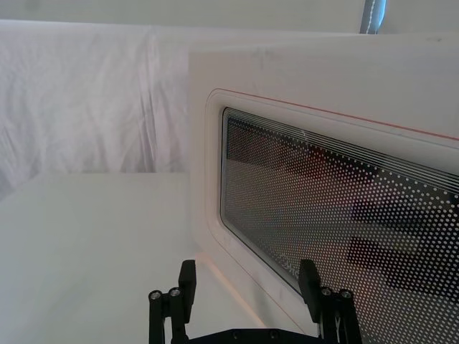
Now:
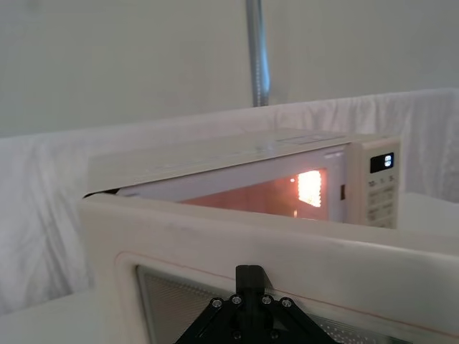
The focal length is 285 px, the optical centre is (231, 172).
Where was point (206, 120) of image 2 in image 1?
[306, 37]
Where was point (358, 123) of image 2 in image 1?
out of view
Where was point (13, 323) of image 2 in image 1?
[113, 179]
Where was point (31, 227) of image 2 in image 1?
[134, 110]
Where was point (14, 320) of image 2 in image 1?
[113, 178]
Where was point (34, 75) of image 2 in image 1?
out of view
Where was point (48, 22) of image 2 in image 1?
out of view
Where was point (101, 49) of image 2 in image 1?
out of view
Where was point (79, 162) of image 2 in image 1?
[180, 58]
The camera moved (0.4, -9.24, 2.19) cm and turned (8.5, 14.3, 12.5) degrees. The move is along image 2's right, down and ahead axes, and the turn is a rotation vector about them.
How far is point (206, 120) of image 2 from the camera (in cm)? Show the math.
Match in image 1: (306, 37)
Lens distortion: small
With the camera's turn undone = (306, 37) rotated by (-8.5, -14.3, -12.5) degrees = (208, 83)
Disparity in y = 83 - 120 = -37 px
Pixels from centre = 83 - 172 = -89 px
Depth = (focal length * move down - pixels from centre * move ahead) / disparity = (285 * (-9.24) - (-89) * 2.19) / (-37) = (-2633.4 - (-194.91)) / (-37) = -2438.49 / (-37) = 65.9 cm
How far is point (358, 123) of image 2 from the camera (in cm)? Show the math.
Match in image 1: out of view, so can't triangulate
Depth by eye ~ 84.0 cm
